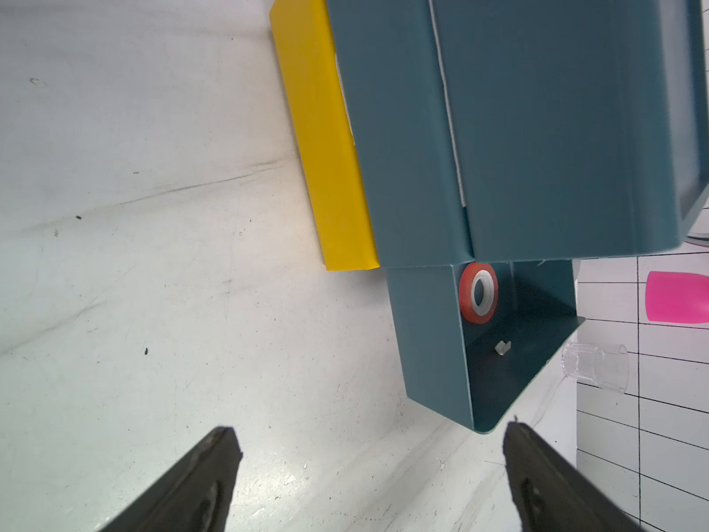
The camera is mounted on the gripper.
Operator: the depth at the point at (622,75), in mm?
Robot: 94 mm
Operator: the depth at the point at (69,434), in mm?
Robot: 170 mm
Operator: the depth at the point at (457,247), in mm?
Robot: 152 mm
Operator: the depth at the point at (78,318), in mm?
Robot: 174 mm
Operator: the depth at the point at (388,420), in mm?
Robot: 318 mm
